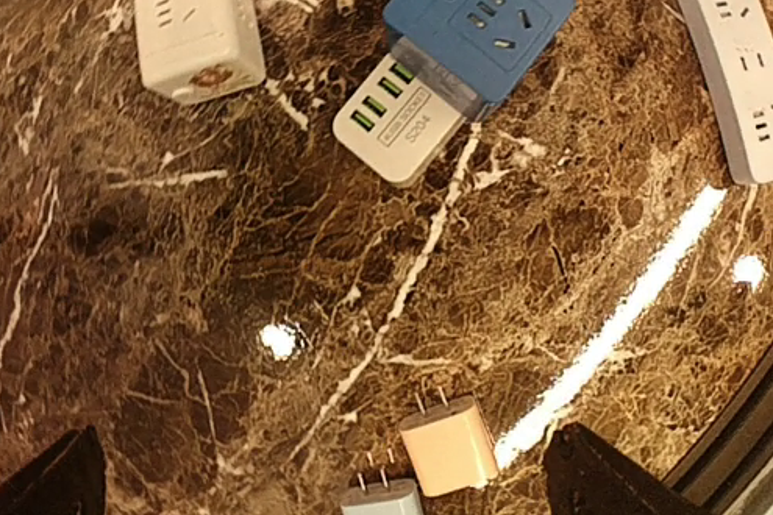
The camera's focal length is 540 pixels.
Q: If a plate must go to the left of both the white power strip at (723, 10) and the white socket block at (195, 17) in the image, which one must it go beside, the white power strip or the white socket block at (195, 17)?
A: The white socket block
Q: To help someone find the white power strip, should I tell them to look left of the white socket block at (195, 17) in the image?
A: No
